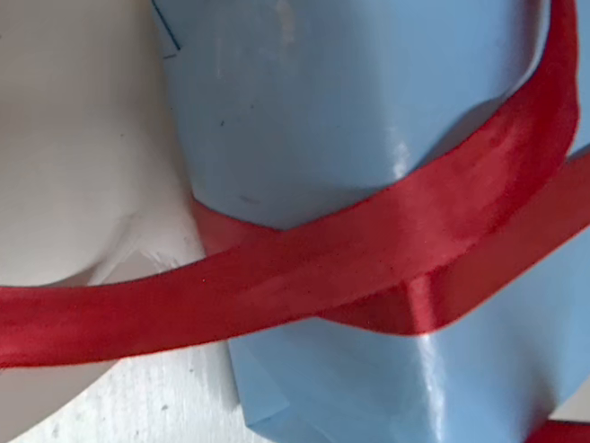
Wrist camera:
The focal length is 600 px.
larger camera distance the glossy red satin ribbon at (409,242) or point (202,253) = point (202,253)
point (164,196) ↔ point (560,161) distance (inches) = 4.1
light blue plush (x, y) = light blue plush not found
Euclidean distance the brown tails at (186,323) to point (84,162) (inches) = can't see any brown tails
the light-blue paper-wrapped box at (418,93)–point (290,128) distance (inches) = 1.1
